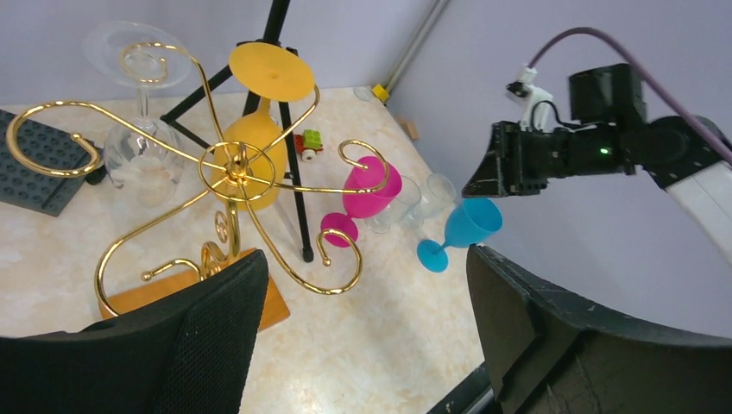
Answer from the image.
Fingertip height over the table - 17 in
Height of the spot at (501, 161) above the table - 12 in
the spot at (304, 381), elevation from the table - 0 in
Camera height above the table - 22 in
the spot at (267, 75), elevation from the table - 14 in
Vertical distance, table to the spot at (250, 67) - 14 in
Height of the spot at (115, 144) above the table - 9 in
